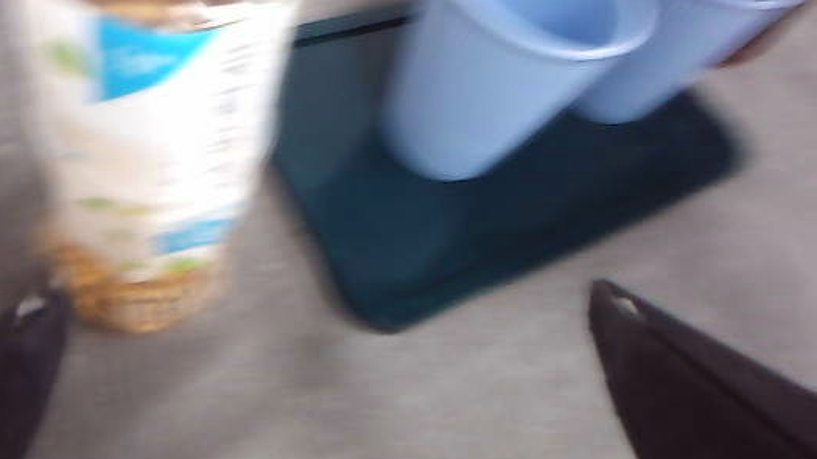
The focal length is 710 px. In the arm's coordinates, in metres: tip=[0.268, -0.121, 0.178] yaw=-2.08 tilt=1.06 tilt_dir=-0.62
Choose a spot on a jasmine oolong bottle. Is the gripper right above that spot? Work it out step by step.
Jasmine oolong bottle: at (156, 55)
Going straight down, the gripper lands: below the image
Offset right in the image ≈ -0.037 m
Offset up in the image ≈ 0.042 m
Image right, in the arm's axes = (cos(yaw), sin(yaw)) = (cos(-2.08), sin(-2.08)) = (-0.487, -0.873)
Image up, in the arm's axes = (-sin(yaw), cos(yaw)) = (0.873, -0.487)
Move = offset right · image right + offset up · image up = -0.037 · (-0.487, -0.873) + 0.042 · (0.873, -0.487) = (0.055, 0.012) m
Target = tip + move = (0.268, -0.121) + (0.055, 0.012) = (0.323, -0.109) m
Length of the move = √(0.055² + 0.012²) = 0.056 m
Lined up (within 0.02 m)? 0.056 ≥ 0.02, so no
